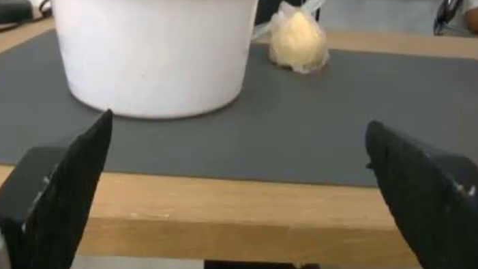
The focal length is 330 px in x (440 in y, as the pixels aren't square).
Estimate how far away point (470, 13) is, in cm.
176.8
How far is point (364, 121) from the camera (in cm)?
34.3
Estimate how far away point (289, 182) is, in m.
0.245
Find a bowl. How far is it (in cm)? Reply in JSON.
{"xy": [154, 45], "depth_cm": 27.8}
